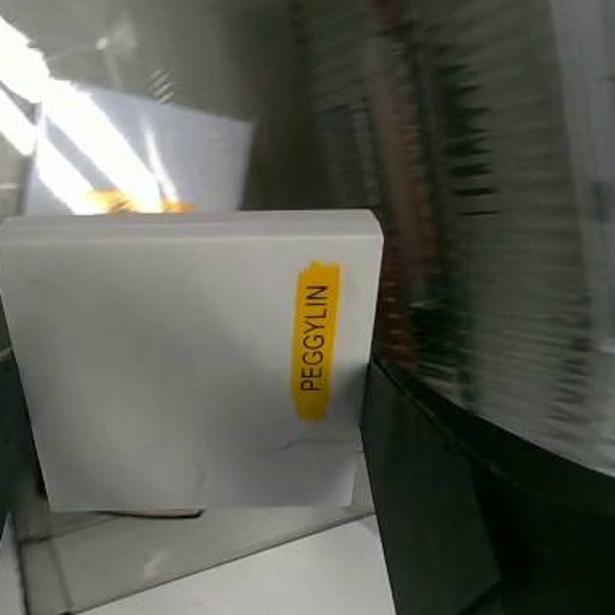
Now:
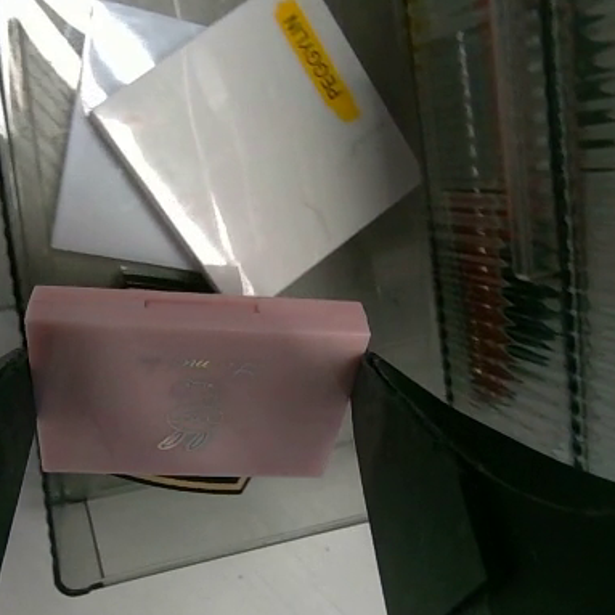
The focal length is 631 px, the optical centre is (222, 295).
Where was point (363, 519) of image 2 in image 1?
[313, 536]
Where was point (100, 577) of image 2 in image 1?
[68, 606]
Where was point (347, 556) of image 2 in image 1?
[297, 573]
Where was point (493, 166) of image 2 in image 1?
[392, 211]
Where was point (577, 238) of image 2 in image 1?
[459, 269]
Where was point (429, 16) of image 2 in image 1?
[331, 87]
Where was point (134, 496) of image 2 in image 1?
[98, 530]
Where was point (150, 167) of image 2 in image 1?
hidden
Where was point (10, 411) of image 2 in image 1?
on the gripper
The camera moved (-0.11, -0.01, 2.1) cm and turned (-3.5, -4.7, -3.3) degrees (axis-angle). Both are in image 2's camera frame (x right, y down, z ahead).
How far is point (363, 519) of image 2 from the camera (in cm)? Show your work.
In image 1: (313, 536)
Lens distortion: small
Without the rotation = (313, 536) rotated by (3.5, 4.7, 3.3) degrees = (351, 502)
Shift in y = 502 - 519 = -17 px
Pixels from centre = 502 - 295 = 207 px
Depth = (focal length * move down - pixels from centre * move ahead) / shift = (631 * (-0.01) - 207 * 2.1) / (-17) = (-6.31 - 434.7) / (-17) = -441.01 / (-17) = 25.9 cm
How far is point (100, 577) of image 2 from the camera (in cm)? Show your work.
In image 1: (68, 606)
Lens distortion: small
Without the rotation = (68, 606) rotated by (3.5, 4.7, 3.3) degrees = (110, 547)
Shift in y = 547 - 577 = -30 px
Pixels from centre = 547 - 295 = 252 px
Depth = (focal length * move down - pixels from centre * move ahead) / shift = (631 * (-0.01) - 252 * 2.1) / (-30) = (-6.31 - 529.2) / (-30) = -535.51 / (-30) = 17.9 cm
